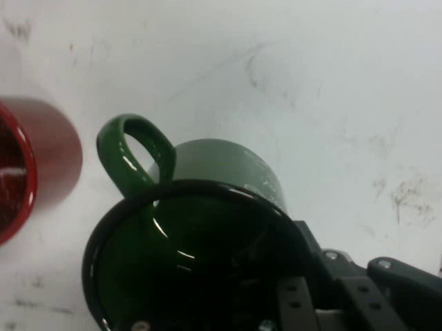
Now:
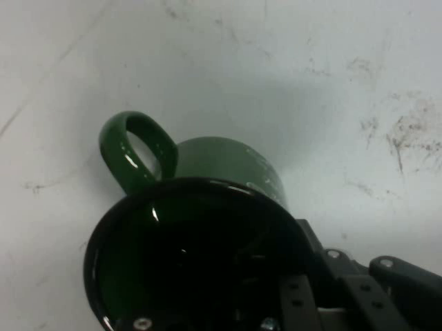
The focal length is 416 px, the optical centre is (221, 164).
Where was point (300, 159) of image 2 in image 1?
[325, 200]
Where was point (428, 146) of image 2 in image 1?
[420, 207]
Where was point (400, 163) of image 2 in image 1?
[398, 216]
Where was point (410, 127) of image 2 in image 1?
[409, 190]
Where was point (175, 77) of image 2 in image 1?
[247, 125]
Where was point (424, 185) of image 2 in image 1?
[414, 236]
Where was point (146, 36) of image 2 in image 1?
[233, 94]
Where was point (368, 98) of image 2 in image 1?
[381, 165]
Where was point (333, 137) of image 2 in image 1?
[352, 188]
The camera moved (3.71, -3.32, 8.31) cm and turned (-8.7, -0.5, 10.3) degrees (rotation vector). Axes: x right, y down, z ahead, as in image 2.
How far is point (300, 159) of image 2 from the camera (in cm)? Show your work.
Same point in image 1: (325, 200)
Lens distortion: small
Corrected for the turn = (325, 200) rotated by (8.7, 0.5, -10.3) degrees = (328, 117)
Disparity in y = 117 - 159 = -42 px
Pixels from centre = 117 - 164 = -47 px
Depth = (focal length * move down - pixels from centre * move ahead) / disparity = (416 * (-3.32) - (-47) * 8.31) / (-42) = (-1381.12 - (-390.57)) / (-42) = -990.55 / (-42) = 23.6 cm
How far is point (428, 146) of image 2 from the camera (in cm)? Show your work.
Same point in image 1: (420, 207)
Lens distortion: small
Corrected for the turn = (420, 207) rotated by (8.7, 0.5, -10.3) degrees = (424, 107)
Disparity in y = 107 - 146 = -39 px
Pixels from centre = 107 - 164 = -57 px
Depth = (focal length * move down - pixels from centre * move ahead) / disparity = (416 * (-3.32) - (-57) * 8.31) / (-39) = (-1381.12 - (-473.67)) / (-39) = -907.45 / (-39) = 23.3 cm
